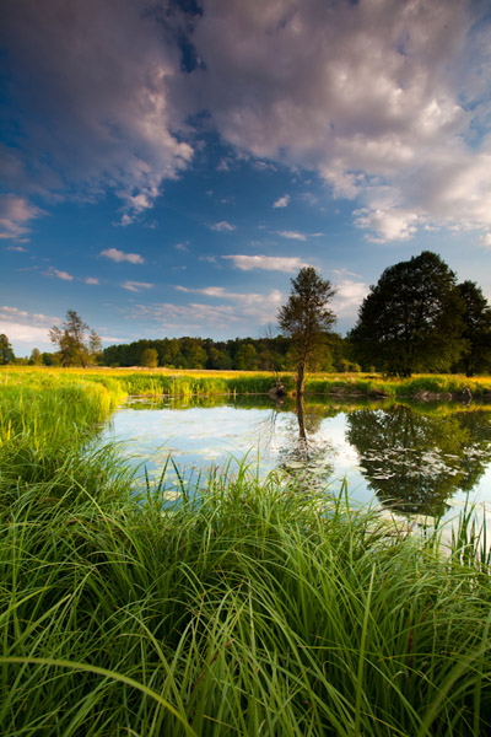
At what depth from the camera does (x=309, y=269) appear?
82.9 ft

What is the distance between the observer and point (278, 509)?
7.56 ft

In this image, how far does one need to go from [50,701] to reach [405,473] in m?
5.63

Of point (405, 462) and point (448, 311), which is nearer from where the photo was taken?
point (405, 462)

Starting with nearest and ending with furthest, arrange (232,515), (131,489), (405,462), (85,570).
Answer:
(85,570) → (232,515) → (131,489) → (405,462)

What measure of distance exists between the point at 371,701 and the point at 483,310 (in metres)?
44.4

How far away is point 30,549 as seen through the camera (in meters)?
2.07

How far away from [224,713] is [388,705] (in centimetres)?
60

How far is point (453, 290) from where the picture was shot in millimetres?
26953

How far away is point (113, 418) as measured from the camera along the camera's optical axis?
36.4ft

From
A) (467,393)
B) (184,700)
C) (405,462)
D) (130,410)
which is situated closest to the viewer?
(184,700)

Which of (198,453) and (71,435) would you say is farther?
(198,453)

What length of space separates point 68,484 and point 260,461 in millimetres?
3724

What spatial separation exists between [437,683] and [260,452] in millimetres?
5436

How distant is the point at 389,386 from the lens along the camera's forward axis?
24.5 metres

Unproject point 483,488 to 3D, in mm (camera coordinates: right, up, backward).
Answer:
(3621, -1825, -4871)

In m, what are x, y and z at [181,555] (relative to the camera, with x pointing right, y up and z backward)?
(-0.42, -1.21, -2.06)

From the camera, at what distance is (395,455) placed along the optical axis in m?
6.85

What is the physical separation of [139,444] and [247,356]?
6393 centimetres

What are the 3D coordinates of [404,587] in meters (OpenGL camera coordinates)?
(0.80, -1.10, -1.61)

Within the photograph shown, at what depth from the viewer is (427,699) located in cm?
119

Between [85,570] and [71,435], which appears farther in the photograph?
[71,435]

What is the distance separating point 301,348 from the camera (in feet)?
80.0
